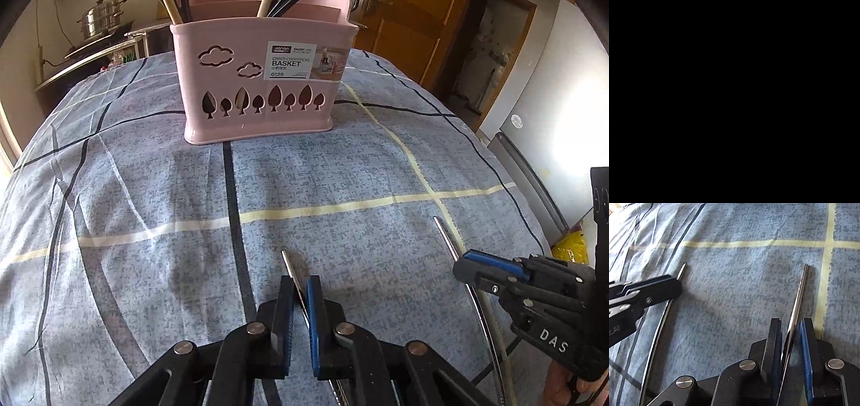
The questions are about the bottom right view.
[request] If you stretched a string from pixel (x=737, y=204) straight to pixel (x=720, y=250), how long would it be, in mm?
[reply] Approx. 71 mm.
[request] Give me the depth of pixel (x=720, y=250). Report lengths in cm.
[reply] Approx. 20 cm.
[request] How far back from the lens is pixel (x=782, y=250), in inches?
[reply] Approx. 6 in.
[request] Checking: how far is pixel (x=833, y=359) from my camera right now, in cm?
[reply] Approx. 8 cm.
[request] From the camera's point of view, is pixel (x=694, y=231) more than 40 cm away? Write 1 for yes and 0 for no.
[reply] 0
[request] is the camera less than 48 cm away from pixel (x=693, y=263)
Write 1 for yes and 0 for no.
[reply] 1
